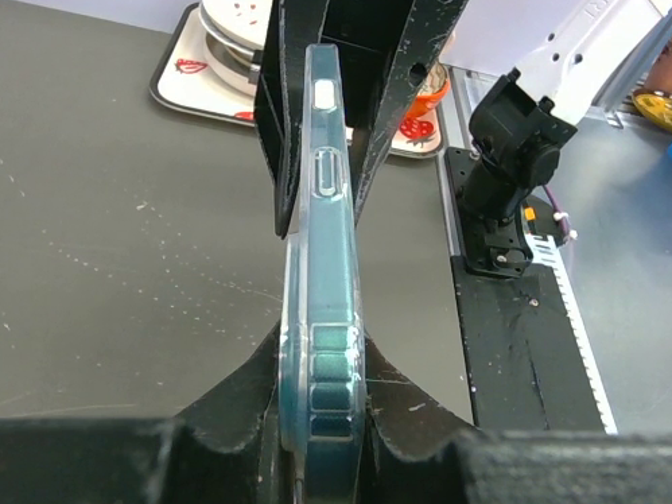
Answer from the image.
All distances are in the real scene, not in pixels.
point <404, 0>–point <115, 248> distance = 0.34 meters
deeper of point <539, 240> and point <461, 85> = Point <461, 85>
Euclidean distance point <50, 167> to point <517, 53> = 0.67 meters
